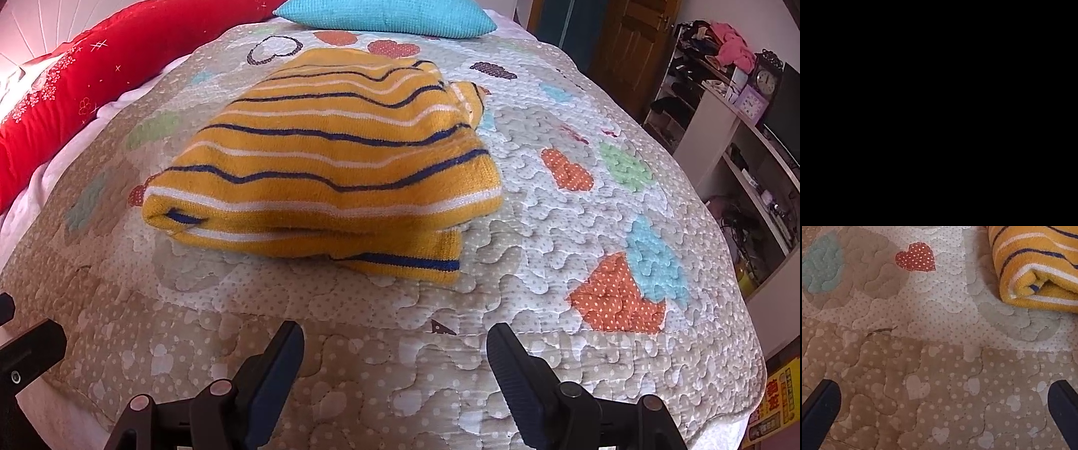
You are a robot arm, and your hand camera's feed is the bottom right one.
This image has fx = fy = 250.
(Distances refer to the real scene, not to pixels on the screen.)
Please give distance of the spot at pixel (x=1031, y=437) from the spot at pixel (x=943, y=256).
7.3 inches
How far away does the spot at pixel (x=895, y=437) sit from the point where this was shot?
5.9 inches
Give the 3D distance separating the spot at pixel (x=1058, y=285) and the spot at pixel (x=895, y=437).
6.4 inches
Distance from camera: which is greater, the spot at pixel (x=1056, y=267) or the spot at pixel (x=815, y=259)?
The spot at pixel (x=815, y=259)
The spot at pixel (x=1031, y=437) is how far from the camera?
6.0 inches
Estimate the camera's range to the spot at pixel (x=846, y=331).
7.3 inches
